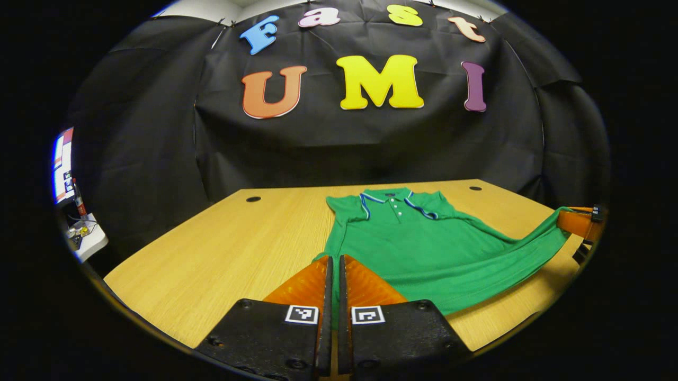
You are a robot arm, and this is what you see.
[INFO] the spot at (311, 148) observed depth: 26.5 inches
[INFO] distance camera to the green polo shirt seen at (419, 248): 10.2 inches
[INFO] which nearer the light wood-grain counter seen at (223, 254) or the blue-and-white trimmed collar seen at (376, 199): The light wood-grain counter
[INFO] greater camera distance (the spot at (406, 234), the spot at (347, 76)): The spot at (347, 76)
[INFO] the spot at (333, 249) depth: 11.4 inches
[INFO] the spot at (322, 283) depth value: 3.9 inches
